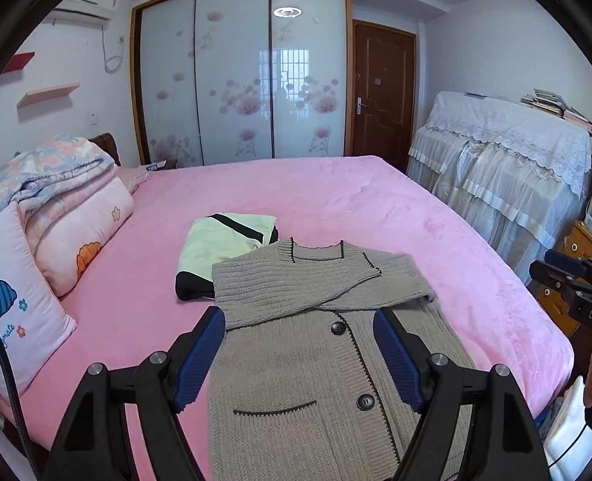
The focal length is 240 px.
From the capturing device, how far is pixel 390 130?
8.740 ft

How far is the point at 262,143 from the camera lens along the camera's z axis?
6.905 ft

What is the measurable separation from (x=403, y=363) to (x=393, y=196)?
1028mm

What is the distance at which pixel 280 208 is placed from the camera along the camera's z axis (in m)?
0.916

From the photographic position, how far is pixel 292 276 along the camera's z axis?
551 mm

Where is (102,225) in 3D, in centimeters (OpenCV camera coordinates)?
(-73.5, -6.4, 68.8)

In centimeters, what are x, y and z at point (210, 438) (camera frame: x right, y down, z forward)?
(-12.9, 29.6, 24.9)

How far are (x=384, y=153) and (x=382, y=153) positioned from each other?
0.023m

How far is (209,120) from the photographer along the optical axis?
6.311 ft

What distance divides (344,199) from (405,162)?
97.39 inches

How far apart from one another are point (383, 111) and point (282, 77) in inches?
56.77

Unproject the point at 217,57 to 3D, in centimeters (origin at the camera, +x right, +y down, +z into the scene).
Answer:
(-70.3, -165.0, 158.6)

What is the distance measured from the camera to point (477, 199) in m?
1.104

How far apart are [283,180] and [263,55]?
4.676 ft

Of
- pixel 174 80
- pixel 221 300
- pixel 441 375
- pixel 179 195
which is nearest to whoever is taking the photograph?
pixel 441 375

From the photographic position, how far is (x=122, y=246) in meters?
0.713

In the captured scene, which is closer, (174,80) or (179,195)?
(179,195)

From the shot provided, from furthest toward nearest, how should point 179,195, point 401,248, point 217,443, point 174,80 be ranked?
point 174,80
point 179,195
point 401,248
point 217,443

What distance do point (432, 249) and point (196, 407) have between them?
2.411 ft

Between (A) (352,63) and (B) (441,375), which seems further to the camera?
(A) (352,63)

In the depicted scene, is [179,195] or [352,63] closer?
[179,195]

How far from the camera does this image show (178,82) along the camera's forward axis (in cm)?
167.2

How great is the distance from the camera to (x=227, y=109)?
1.886m
